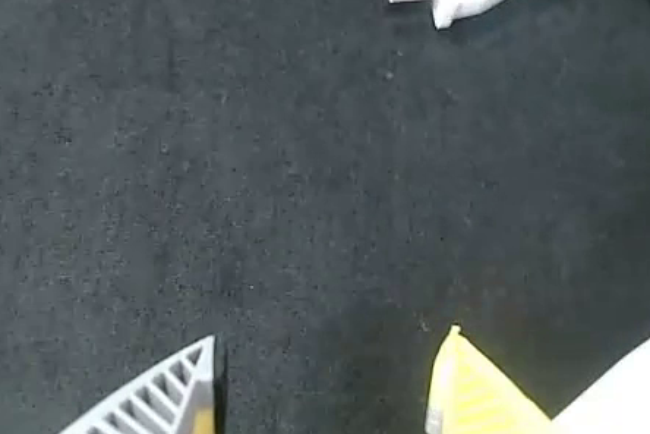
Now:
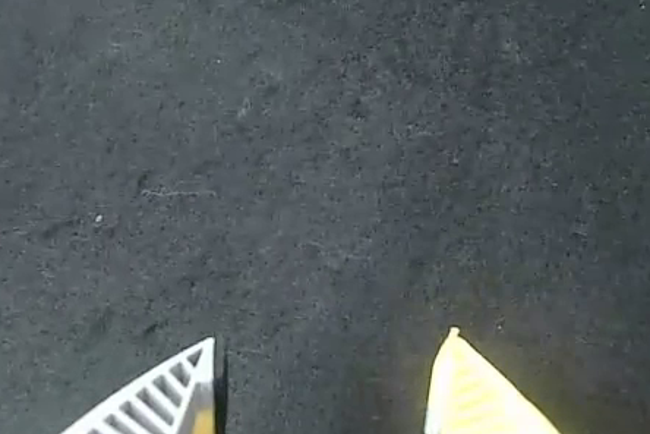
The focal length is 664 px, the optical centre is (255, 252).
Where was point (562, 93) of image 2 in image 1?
[242, 50]
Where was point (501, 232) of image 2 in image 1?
[228, 199]
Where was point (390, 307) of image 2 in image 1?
[152, 307]
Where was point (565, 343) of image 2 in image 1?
[312, 278]
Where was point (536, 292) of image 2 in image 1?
[274, 242]
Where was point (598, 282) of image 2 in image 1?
[323, 212]
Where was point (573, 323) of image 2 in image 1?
[313, 257]
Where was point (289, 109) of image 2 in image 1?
[1, 158]
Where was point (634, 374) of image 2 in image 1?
[377, 281]
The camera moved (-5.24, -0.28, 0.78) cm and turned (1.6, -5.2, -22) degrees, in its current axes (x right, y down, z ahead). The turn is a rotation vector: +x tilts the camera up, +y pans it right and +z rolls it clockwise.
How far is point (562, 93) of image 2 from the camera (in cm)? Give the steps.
In image 1: (242, 50)
Lens distortion: small
With the camera's turn undone = (242, 50) rotated by (-1.6, 5.2, 22) degrees = (374, 89)
Shift in x = 374 − 562 = -188 px
Pixels from centre = 374 − 255 = 119 px
Depth = (focal length × move right − pixels from centre × move ahead) / shift = (664 × (-5.24) − 119 × 0.78) / (-188) = (-3479.36 − 92.82) / (-188) = -3572.18 / (-188) = 19.0 cm
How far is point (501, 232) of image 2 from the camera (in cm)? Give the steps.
In image 1: (228, 199)
Lens distortion: small
With the camera's turn undone = (228, 199) rotated by (-1.6, 5.2, 22) degrees = (305, 222)
Shift in x = 305 − 501 = -196 px
Pixels from centre = 305 − 255 = 50 px
Depth = (focal length × move right − pixels from centre × move ahead) / shift = (664 × (-5.24) − 50 × 0.78) / (-196) = (-3479.36 − 39) / (-196) = -3518.36 / (-196) = 18.0 cm
